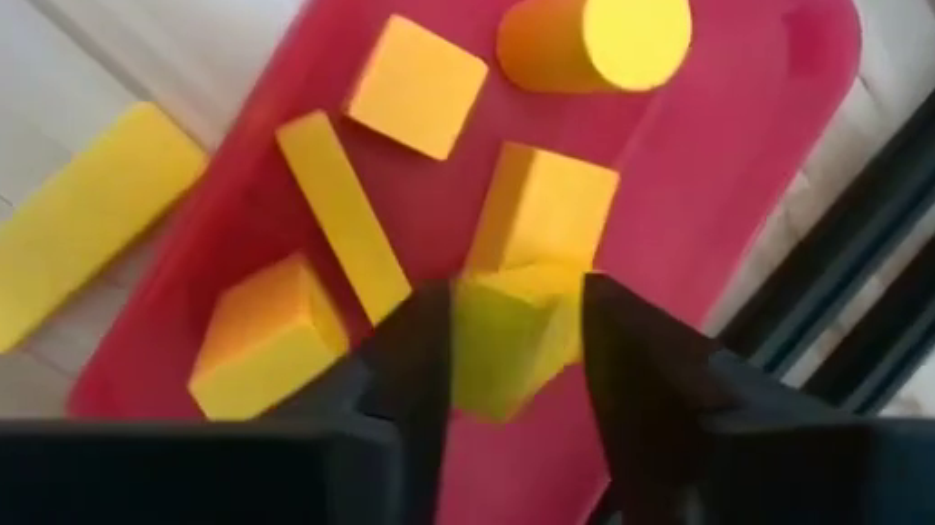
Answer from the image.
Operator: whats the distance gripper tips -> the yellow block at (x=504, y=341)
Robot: 0.8 cm.
